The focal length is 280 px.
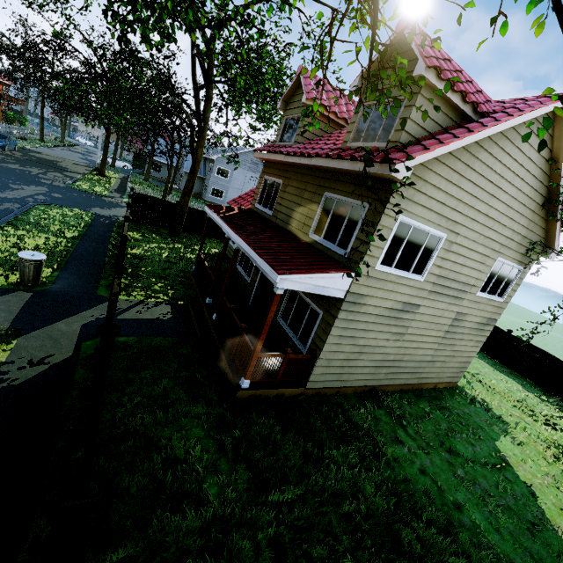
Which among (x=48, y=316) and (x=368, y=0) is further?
(x=48, y=316)

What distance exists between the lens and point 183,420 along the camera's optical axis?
19.0 ft

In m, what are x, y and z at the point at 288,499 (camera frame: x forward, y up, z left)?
(5.05, -3.90, -0.12)

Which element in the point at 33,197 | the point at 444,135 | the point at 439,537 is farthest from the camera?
the point at 33,197

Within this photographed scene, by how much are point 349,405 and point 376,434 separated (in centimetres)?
113

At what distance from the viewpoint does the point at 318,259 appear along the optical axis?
7.23 meters

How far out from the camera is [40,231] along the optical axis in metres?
12.7

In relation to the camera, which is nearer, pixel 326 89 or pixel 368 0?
pixel 368 0

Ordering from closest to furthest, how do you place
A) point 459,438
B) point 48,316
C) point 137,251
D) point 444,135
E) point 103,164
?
point 444,135
point 48,316
point 459,438
point 137,251
point 103,164

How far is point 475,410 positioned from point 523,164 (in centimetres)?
857

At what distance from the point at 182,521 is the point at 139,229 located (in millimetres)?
17790

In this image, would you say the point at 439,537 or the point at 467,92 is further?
the point at 467,92

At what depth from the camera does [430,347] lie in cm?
970

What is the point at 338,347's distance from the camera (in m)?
7.66

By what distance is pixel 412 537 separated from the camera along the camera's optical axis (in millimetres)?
5074

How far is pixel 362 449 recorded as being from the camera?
6.79m

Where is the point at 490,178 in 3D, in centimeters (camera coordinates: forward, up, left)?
(738, 271, -548)

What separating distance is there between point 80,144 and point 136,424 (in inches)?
3232

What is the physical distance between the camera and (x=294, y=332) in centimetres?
873

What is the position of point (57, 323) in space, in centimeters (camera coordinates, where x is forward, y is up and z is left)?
(754, -112, 600)

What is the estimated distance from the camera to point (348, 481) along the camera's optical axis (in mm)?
5863

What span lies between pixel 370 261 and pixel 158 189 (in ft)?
124

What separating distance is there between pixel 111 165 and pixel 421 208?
50.4 metres
